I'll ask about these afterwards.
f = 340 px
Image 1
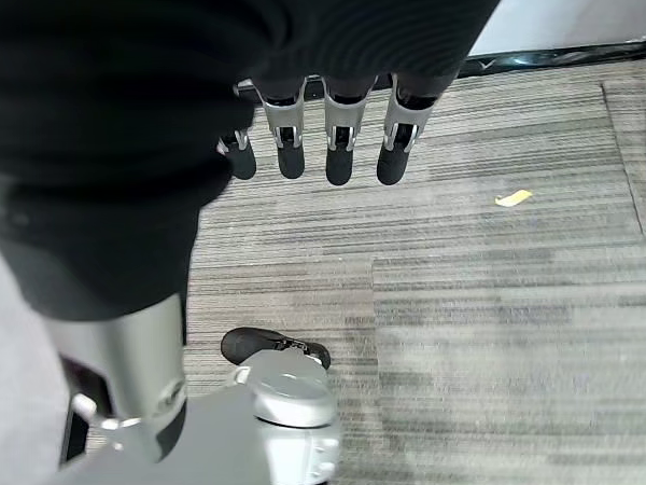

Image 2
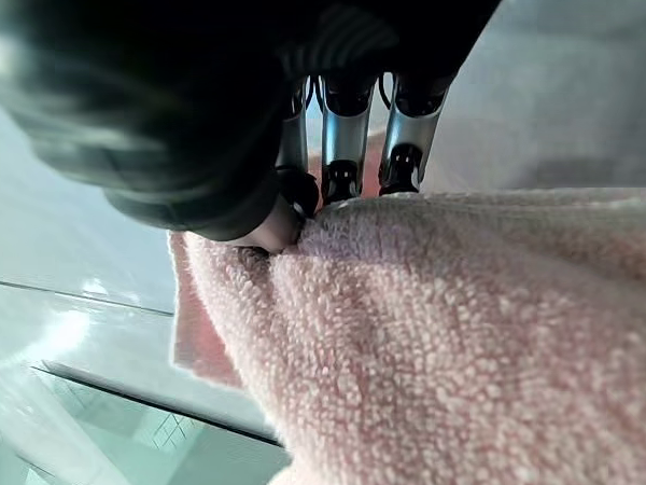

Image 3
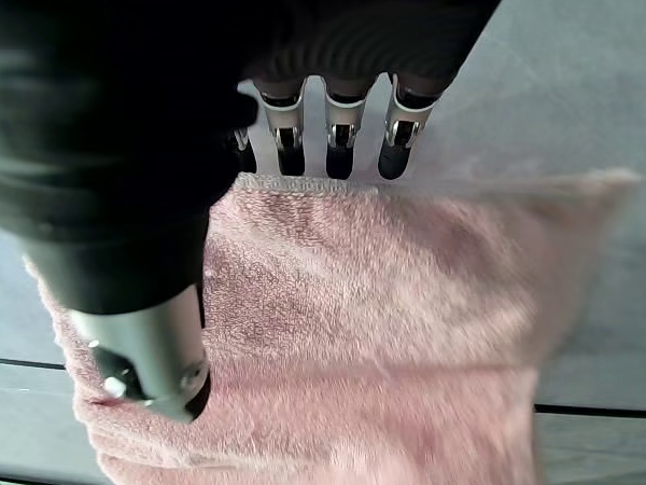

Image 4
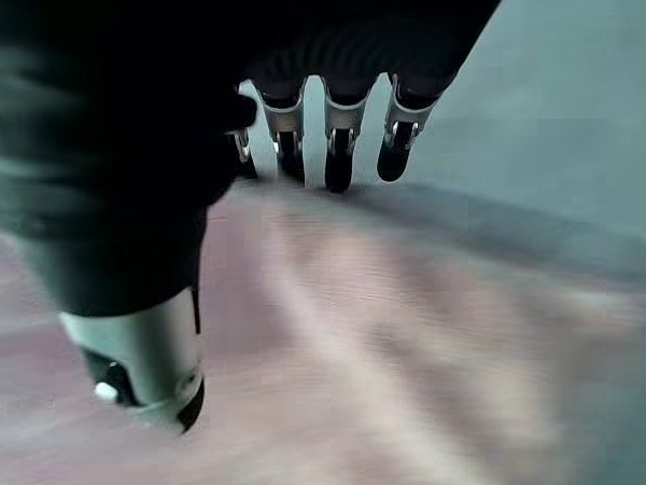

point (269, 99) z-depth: 13.2 centimetres
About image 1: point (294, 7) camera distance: 6.4 centimetres
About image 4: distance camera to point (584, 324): 15.7 centimetres
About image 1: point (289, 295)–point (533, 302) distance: 42.0 centimetres
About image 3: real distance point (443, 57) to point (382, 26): 2.6 centimetres
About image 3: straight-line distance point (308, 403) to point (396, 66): 24.0 centimetres
